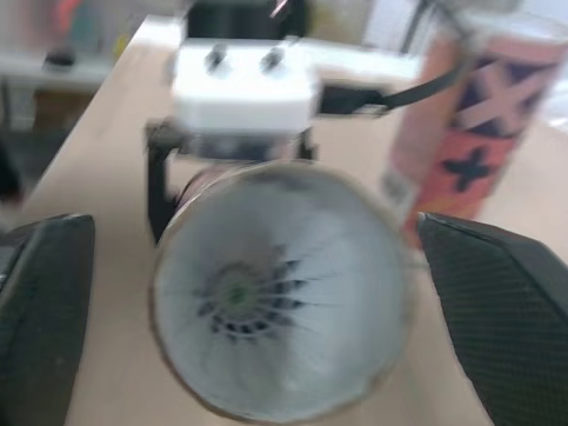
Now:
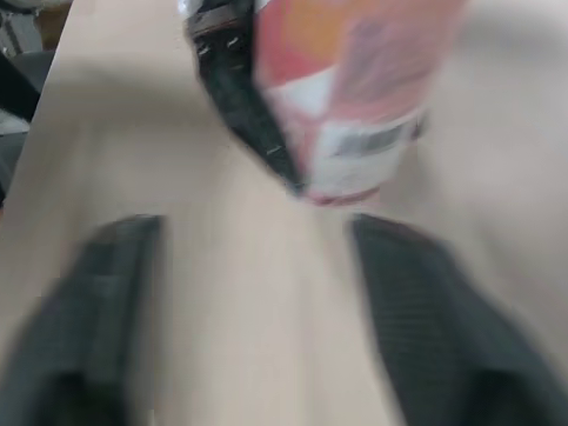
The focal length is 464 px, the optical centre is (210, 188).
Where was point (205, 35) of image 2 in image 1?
moved
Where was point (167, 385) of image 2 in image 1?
out of view
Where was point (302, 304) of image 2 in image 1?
out of view
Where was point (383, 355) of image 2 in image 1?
on the gripper
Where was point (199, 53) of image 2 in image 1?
moved
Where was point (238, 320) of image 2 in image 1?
out of view
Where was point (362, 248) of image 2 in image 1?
on the gripper
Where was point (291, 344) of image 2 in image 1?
out of view
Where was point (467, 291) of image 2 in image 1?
on the gripper
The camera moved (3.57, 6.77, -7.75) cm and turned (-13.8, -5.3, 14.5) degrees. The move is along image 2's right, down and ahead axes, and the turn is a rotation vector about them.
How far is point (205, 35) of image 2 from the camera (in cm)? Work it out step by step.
Match in image 1: it moved, so can't triangulate
Depth ≈ 18.4 cm
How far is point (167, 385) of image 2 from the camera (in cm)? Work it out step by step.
Match in image 1: out of view, so can't triangulate
Depth ≈ 18.3 cm
